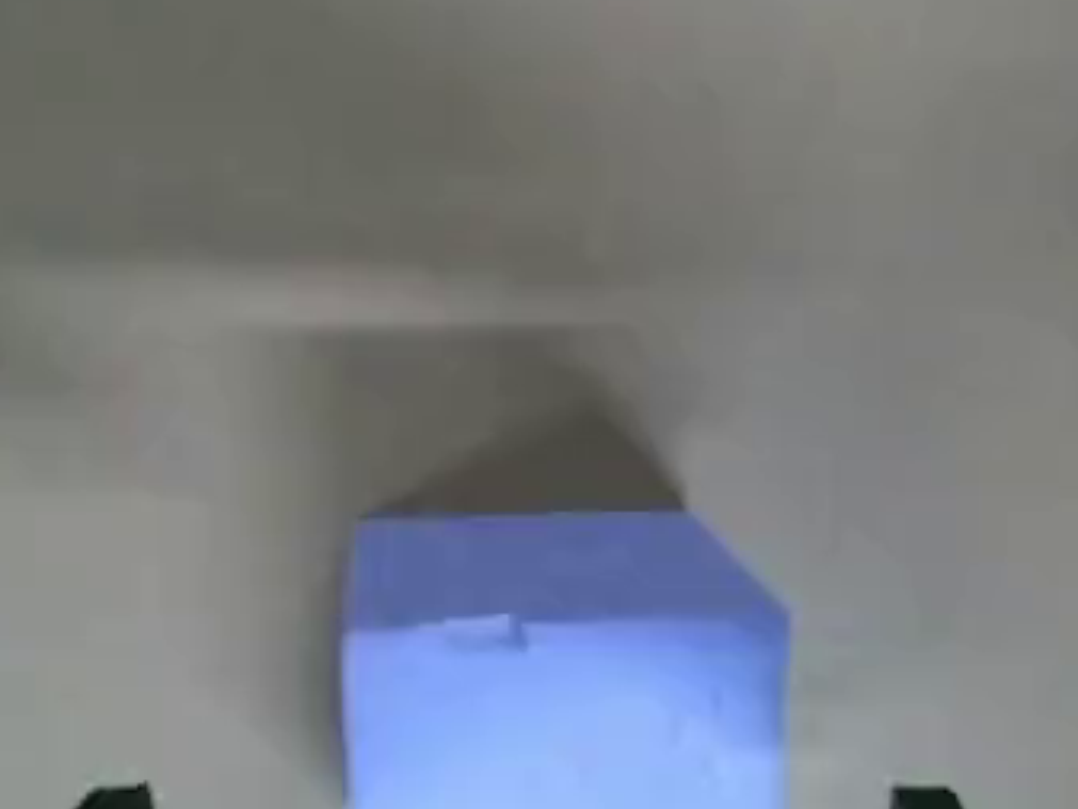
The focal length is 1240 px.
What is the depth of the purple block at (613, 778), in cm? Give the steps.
Physical size ≈ 5.7 cm
Endpoints: (345, 784), (780, 775)
Size in pixels = √((780 − 345)² + (784 − 775)²) = 435 px
Depth = focal length × physical size / size in pixels = 1240 × 5.7 / 435 = 16.2 cm
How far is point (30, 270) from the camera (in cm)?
20.3
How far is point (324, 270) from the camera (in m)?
0.210
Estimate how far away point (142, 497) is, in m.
0.211
